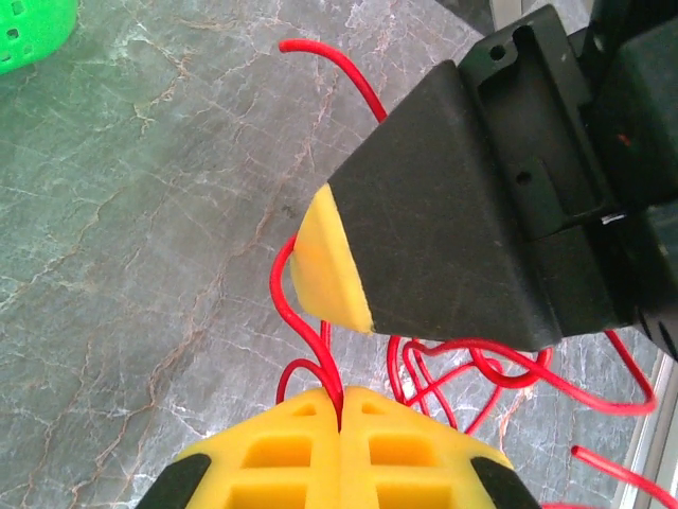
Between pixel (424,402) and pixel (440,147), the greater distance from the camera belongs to pixel (424,402).
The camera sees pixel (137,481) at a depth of 14.2 cm.
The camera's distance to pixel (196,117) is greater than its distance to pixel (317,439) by 11.5 cm.
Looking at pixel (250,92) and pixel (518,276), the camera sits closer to pixel (518,276).
